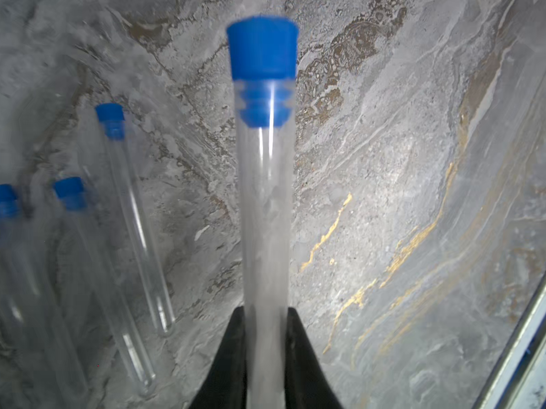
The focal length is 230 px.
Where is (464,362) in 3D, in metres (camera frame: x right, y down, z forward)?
(0.144, 0.111, 0.180)

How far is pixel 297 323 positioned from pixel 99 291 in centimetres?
17.8

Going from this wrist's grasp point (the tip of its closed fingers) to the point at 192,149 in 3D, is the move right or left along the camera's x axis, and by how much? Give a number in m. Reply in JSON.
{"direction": "left", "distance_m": 0.057}

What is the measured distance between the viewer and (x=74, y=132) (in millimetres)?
165

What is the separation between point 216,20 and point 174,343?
0.226 m

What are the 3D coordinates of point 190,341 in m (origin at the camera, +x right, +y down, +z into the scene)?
(-0.063, 0.098, 0.181)

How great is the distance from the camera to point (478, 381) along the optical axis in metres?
0.181

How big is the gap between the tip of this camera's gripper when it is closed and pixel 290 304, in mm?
84

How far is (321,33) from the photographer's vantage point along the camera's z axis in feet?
0.508

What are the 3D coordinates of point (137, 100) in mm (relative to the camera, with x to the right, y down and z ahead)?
(-99, -71, 162)

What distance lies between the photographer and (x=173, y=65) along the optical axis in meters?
0.159

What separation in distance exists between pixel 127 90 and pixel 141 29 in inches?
1.65

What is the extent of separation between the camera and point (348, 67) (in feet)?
0.516

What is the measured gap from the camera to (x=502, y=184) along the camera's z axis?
0.165 metres

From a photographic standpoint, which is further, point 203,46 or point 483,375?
point 483,375

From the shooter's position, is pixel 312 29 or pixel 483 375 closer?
pixel 312 29

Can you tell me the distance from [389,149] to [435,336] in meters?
0.135

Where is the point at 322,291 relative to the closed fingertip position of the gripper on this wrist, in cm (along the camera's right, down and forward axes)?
(3.9, 1.4, 7.7)

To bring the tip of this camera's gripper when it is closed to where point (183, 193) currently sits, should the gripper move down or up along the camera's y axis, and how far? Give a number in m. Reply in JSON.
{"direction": "up", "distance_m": 0.054}

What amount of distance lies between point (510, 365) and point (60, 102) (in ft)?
1.247

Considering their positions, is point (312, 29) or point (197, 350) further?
point (197, 350)

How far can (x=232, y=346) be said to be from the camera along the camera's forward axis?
6.4 cm

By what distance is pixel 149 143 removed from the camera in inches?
6.50

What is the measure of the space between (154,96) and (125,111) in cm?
2.4

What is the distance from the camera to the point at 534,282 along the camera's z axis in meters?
0.173
